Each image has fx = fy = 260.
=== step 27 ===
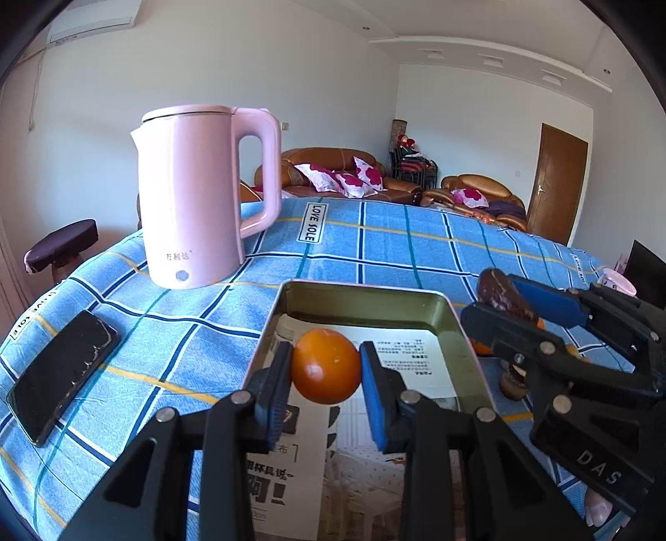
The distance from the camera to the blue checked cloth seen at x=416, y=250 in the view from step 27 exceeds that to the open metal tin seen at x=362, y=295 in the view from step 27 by 5.6 inches.
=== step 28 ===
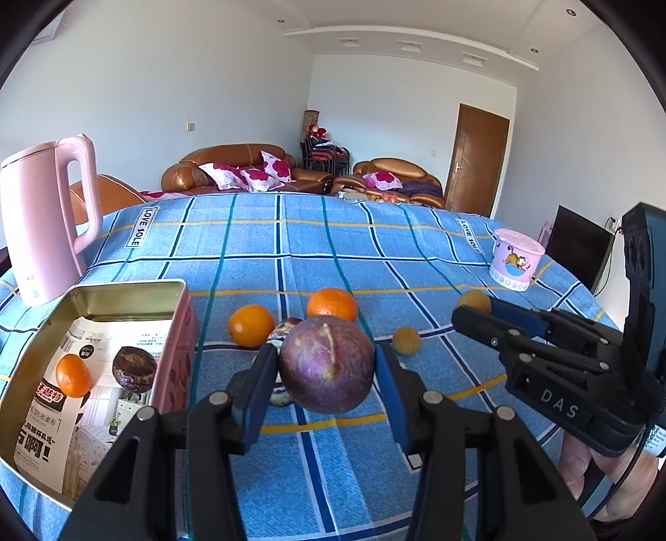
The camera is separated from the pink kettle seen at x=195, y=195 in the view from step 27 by 9.5 inches.
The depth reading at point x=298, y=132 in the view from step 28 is 149.6 inches.
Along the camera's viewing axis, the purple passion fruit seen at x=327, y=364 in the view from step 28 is 3.9 inches out.
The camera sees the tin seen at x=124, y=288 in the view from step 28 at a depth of 7.3 inches.
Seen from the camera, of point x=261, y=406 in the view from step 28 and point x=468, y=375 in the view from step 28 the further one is point x=468, y=375 in the view from step 28.
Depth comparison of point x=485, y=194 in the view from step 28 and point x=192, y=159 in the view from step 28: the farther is point x=485, y=194 in the view from step 28.
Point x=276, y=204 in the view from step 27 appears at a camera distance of 12.2 inches.
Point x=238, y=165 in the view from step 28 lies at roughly 97.3 inches from the camera.
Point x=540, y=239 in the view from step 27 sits 15.9 inches from the camera.
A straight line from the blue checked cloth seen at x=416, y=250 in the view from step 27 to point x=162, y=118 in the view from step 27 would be 15.0 inches long.
